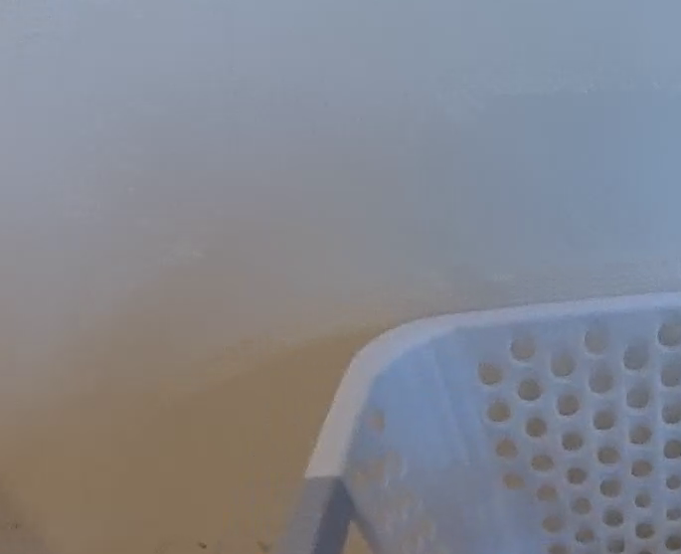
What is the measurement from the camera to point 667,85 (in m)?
0.179

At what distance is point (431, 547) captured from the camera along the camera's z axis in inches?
8.98

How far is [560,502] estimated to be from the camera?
0.803ft

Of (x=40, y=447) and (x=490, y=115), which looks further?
(x=40, y=447)

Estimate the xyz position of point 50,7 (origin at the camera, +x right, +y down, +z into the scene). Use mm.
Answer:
(-91, -86, 209)

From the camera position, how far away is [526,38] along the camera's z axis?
18.3 centimetres

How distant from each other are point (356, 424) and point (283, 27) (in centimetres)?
11.0

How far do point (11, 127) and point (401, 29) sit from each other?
13.3 cm

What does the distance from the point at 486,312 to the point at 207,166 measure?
9.6cm

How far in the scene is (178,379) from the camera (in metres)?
0.274

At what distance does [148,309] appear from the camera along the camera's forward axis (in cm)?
26.0

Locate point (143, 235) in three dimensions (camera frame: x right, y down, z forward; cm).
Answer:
(-6.5, -1.6, 24.4)

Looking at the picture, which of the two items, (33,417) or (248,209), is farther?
(33,417)

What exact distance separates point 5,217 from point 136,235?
0.182ft

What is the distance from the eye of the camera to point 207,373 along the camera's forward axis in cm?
26.9

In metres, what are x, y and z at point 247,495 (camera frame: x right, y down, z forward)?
(-0.040, 0.088, 0.299)

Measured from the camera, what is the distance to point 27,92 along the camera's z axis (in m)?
0.226

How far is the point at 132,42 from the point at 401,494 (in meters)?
0.157

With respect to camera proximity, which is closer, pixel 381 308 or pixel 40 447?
pixel 381 308

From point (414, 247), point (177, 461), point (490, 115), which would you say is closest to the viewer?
point (490, 115)

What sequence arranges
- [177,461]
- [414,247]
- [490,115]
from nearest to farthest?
[490,115], [414,247], [177,461]

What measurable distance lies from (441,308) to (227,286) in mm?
71

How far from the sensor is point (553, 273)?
0.709ft
